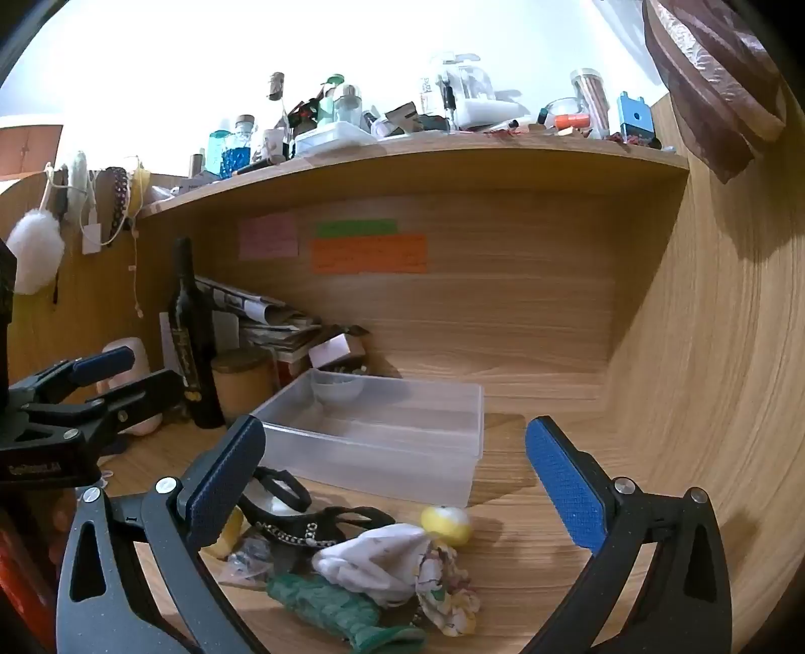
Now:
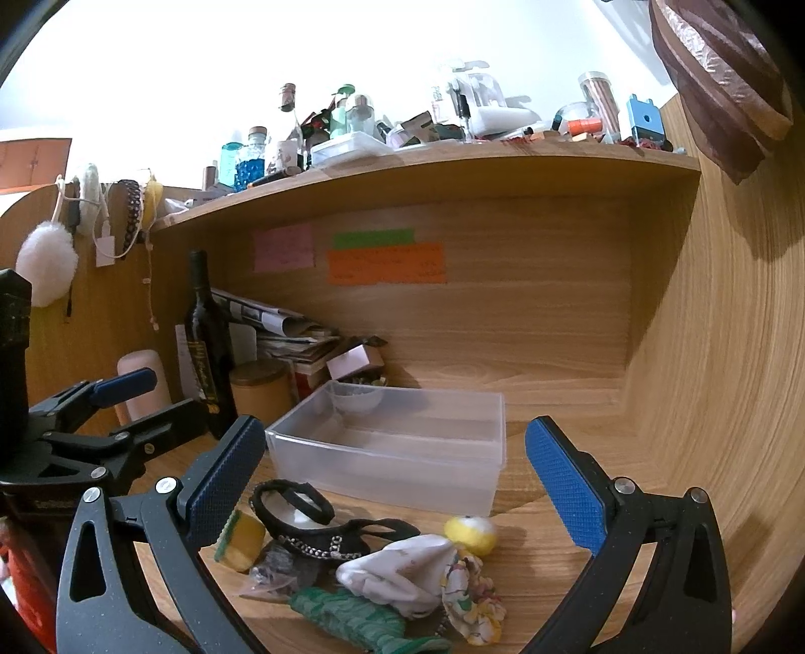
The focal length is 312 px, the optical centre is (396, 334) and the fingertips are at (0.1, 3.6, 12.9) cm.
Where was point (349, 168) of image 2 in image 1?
[332, 157]
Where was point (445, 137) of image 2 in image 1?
[429, 128]
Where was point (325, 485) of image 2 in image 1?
[303, 472]
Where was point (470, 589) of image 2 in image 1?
[444, 580]
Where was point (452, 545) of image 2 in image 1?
[427, 534]
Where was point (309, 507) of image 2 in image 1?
[287, 494]
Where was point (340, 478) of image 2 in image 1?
[318, 466]
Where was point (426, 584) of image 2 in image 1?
[400, 573]
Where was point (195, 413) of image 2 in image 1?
[171, 385]
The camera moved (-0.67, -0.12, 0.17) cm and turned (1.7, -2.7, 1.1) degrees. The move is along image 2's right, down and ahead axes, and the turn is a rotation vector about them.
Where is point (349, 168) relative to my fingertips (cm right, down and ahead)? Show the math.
In image 1: (332, 157)
Lens distortion: too large to triangulate
Estimated depth ~ 26.8 cm
Right of the camera ~ -4.5 cm
Down from the camera ~ -16.1 cm
From the fingertips = (right, down, depth) - fingertips = (-4.5, -16.1, 26.8) - (0.1, 3.6, 12.9) = (-4.6, -19.7, 13.9) cm
Would closing now pinch that exact spot? no
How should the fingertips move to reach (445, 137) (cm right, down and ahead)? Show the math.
In image 1: (429, 128)
Lens distortion: too large to triangulate
Estimated depth ~ 24.8 cm
Right of the camera ~ 4.6 cm
Down from the camera ~ -18.5 cm
From the fingertips = (right, down, depth) - fingertips = (4.6, -18.5, 24.8) - (0.1, 3.6, 12.9) = (4.5, -22.1, 11.9) cm
Would closing now pinch that exact spot? no
